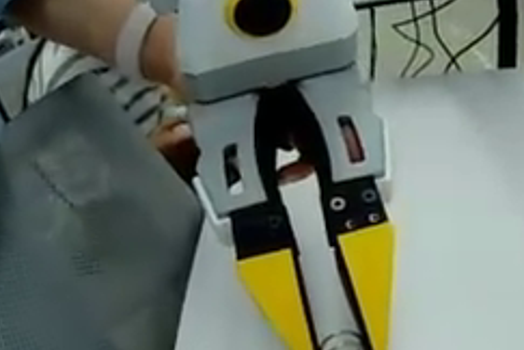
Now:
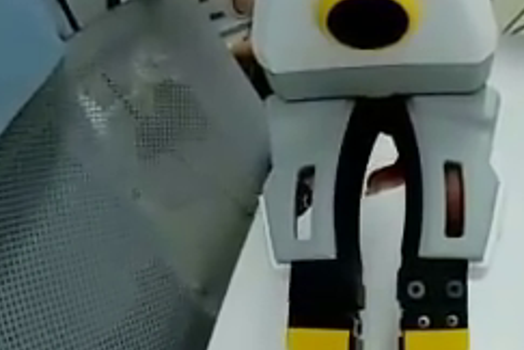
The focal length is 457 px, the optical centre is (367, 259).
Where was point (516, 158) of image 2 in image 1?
[414, 164]
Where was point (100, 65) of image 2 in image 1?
[32, 151]
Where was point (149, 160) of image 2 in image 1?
[88, 241]
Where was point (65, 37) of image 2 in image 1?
out of view
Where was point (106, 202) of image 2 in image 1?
[52, 274]
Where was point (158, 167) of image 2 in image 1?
[95, 242]
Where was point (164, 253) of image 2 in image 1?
[113, 319]
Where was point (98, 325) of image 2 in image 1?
out of view
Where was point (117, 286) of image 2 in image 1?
out of view
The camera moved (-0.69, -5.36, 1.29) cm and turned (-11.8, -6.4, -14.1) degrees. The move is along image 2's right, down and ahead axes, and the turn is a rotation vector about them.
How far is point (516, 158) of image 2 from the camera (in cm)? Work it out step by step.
In image 1: (414, 164)
Lens distortion: too large to triangulate
Depth ≈ 36.2 cm
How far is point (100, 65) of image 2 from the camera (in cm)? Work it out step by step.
In image 1: (32, 151)
Lens distortion: too large to triangulate
Depth ≈ 23.8 cm
